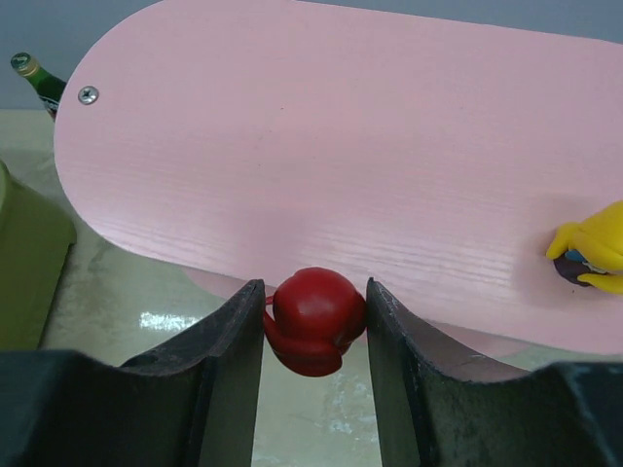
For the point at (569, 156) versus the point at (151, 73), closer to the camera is the point at (569, 156).
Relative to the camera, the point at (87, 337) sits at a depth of 55.1 cm.
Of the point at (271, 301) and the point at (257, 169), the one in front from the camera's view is the point at (271, 301).
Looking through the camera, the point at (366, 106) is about 22.2 cm away.
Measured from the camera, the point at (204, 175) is 21.8 cm away.
